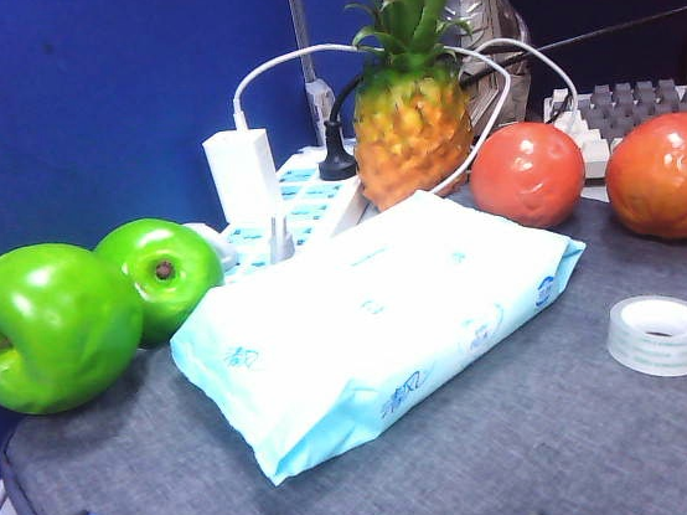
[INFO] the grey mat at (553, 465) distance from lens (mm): 238
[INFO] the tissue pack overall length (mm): 213
